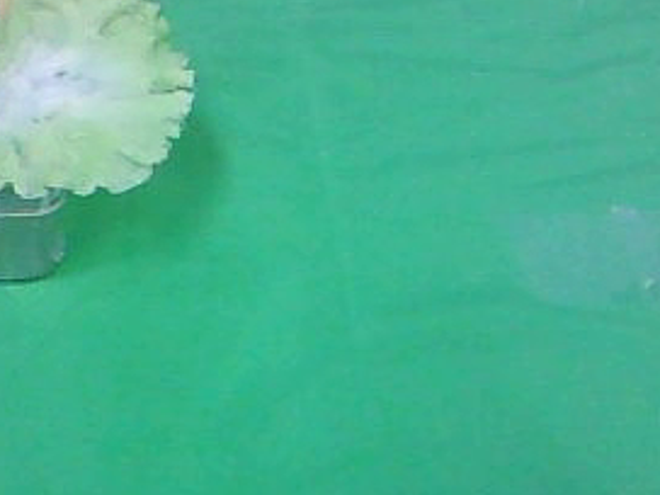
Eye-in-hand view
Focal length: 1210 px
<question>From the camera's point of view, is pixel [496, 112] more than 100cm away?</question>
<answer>No</answer>
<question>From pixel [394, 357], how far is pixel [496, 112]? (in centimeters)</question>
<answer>14.8</answer>
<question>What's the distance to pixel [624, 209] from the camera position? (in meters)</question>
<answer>0.516</answer>
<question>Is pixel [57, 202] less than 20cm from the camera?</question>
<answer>No</answer>
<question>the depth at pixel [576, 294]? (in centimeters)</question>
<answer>48.0</answer>
